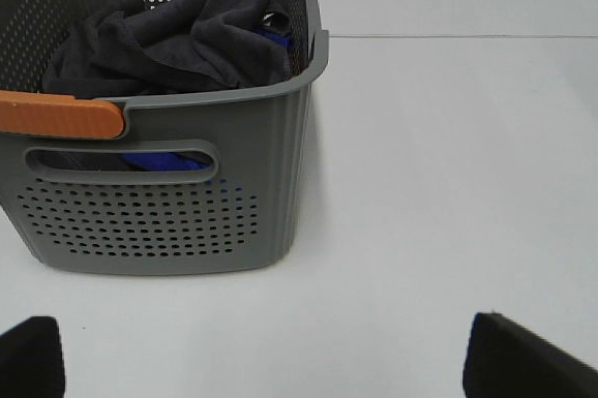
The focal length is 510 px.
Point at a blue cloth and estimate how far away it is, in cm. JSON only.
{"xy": [158, 160], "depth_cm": 44.3}
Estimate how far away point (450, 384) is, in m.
0.376
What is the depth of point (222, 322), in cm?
41.0
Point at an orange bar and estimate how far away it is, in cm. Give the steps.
Pixel: (30, 111)
Opposite edges: (27, 134), (30, 92)
Span in the image = √((30 - 27)² + (134 - 92)²) = 42 px
Actual span ≈ 2.5 cm
Depth = focal length × actual span / span in the image = 510 × 2.5 / 42 = 30.4 cm
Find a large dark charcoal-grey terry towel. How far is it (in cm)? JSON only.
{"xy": [169, 38], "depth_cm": 53.4}
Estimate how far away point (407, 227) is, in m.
0.476
